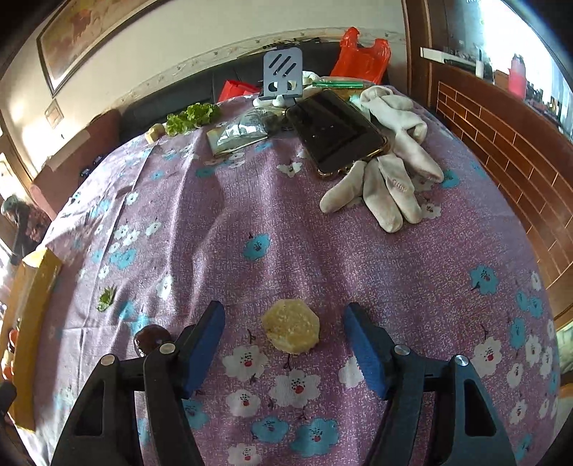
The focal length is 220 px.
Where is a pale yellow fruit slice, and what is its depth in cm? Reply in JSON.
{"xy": [290, 331], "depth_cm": 10.7}
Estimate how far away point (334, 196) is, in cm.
16.2
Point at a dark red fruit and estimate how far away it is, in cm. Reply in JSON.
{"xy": [152, 339], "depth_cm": 11.3}
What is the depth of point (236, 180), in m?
0.22
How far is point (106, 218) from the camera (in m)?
0.25
